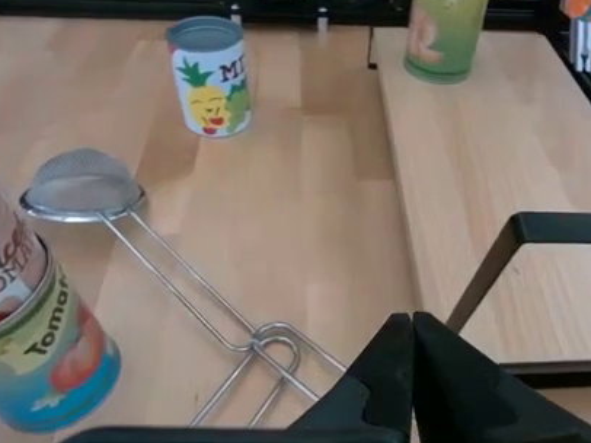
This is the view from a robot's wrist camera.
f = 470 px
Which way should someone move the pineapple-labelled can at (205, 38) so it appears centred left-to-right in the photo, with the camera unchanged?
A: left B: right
B: right
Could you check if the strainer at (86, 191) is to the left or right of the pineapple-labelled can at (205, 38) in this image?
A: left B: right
A: left
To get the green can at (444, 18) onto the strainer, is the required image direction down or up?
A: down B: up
A: down
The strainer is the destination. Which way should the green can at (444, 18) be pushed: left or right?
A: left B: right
A: left
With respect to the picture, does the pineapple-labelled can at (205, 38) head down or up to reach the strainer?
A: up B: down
B: down
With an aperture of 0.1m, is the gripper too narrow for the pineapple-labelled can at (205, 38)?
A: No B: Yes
A: No
